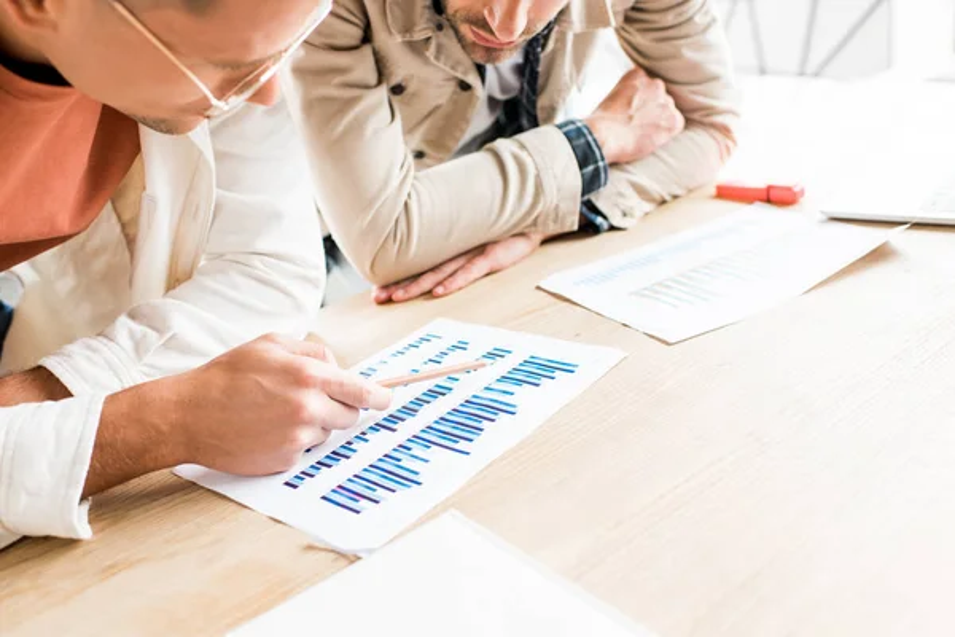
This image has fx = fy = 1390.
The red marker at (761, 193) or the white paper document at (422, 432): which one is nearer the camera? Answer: The white paper document is closest.
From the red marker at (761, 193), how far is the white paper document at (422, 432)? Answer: Looks like 57.2 centimeters.
